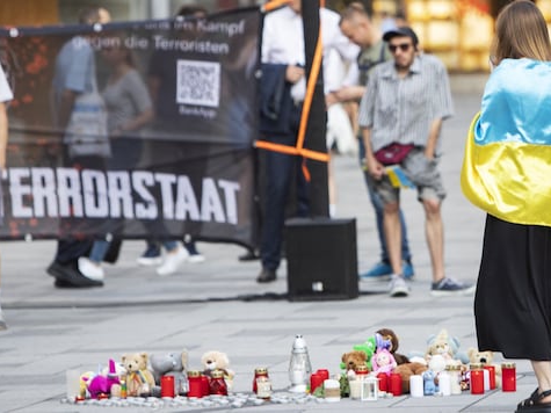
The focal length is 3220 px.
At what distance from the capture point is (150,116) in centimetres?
2368

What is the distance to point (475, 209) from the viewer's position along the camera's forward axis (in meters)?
33.0

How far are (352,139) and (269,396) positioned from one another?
2426cm

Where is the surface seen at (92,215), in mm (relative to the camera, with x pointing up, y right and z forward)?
(-64, -1340, 23569)

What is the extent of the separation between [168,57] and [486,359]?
8828mm

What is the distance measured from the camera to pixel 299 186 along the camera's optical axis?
82.6 feet

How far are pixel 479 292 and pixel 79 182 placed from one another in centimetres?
1025

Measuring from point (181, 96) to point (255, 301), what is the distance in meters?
2.09

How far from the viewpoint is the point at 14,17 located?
4065cm

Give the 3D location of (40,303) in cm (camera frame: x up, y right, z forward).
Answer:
(-69, -169, 2312)

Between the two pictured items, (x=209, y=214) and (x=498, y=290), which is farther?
(x=209, y=214)

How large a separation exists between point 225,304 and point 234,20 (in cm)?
231

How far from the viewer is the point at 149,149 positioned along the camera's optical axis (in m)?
23.6

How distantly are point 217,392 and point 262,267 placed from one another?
905 centimetres

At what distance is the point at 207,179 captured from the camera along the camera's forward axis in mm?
23373

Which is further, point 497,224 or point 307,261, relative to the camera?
point 307,261

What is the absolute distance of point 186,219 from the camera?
23.4 m

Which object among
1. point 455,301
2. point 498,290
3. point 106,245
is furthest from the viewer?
point 106,245

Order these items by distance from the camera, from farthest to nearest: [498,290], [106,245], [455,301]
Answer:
[106,245]
[455,301]
[498,290]

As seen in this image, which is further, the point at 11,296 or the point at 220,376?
the point at 11,296

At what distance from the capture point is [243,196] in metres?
23.3

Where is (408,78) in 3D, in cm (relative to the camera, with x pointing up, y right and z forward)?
(87, 90, 2179)

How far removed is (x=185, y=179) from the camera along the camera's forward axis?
925 inches
